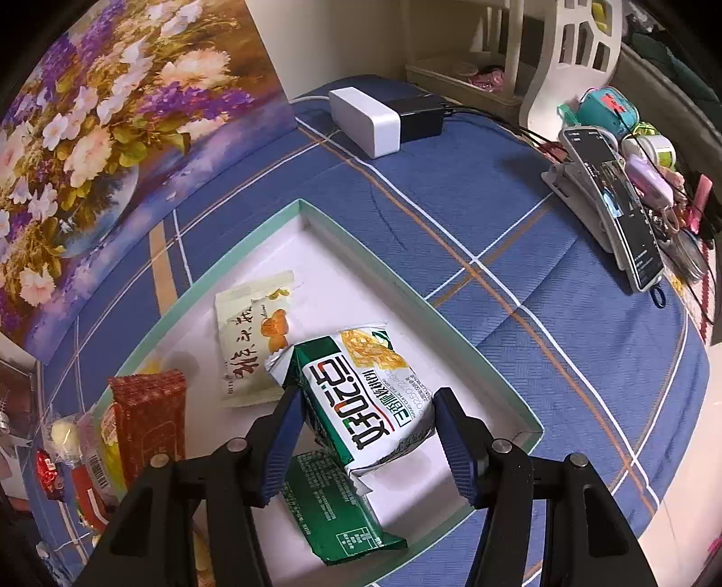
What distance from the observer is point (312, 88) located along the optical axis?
1.113 feet

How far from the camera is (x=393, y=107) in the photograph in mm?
222

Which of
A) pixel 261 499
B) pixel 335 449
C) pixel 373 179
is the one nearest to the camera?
pixel 261 499

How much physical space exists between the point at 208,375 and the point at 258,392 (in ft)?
0.197

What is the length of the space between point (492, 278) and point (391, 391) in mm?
133

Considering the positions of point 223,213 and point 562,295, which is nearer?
point 562,295

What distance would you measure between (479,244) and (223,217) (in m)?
0.245

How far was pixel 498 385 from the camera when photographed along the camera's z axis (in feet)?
0.457

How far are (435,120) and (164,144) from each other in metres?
0.308

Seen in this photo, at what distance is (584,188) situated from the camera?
18.7 centimetres

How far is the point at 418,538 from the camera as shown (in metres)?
0.122

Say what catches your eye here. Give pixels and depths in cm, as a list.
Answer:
- cream pack (252, 338): 16.8 cm
- puffy white-and-green bag (361, 402): 9.3 cm
- flat green pack (334, 505): 12.1 cm

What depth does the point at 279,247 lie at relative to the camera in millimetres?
214

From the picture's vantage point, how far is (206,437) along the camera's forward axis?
16.7cm

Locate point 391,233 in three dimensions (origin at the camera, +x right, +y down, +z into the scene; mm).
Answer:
(21, -65, 210)

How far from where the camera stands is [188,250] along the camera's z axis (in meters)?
0.238

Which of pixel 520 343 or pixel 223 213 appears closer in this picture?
pixel 520 343

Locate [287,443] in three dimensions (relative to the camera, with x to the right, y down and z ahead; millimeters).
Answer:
(-25, 40, 79)
